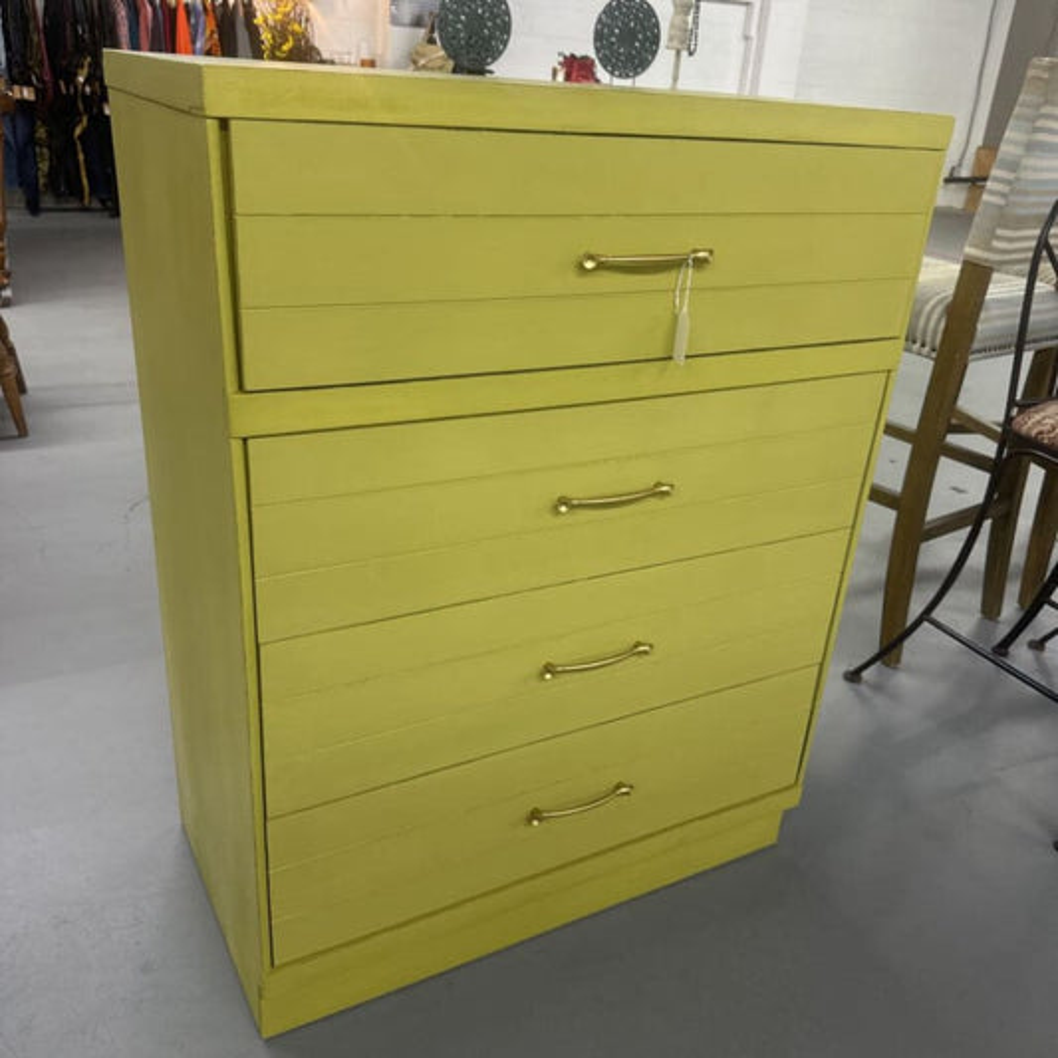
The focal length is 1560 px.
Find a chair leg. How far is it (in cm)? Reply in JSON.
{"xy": [931, 449], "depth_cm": 255.3}
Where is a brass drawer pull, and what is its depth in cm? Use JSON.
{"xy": [644, 261], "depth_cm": 162.8}
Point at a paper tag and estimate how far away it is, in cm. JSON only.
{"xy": [683, 310], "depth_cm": 168.6}
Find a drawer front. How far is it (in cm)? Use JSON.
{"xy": [558, 175], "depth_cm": 155.4}
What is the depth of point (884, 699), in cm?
263.3
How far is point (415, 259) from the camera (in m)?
1.515
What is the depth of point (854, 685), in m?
2.671
